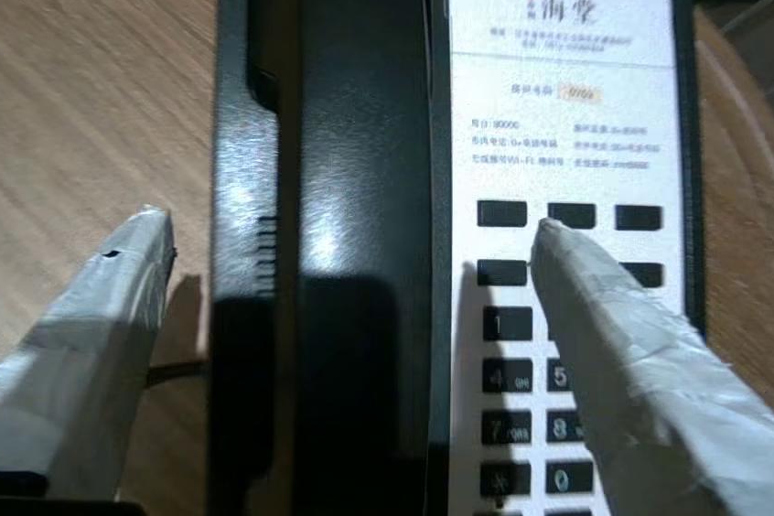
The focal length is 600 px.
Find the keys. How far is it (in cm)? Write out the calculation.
Pixel: (512, 376)
Endpoints: (482, 375), (532, 375)
Size in pixels = 532 - 482 = 50 px
Real size ~ 1.6 cm
Depth = focal length * real size / size in pixels = 600 * 1.6 / 50 = 19.2 cm
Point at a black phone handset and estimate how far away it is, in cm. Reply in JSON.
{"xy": [350, 153], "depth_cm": 15.2}
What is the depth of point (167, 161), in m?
0.23
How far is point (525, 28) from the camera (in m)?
0.20
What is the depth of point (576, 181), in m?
0.20
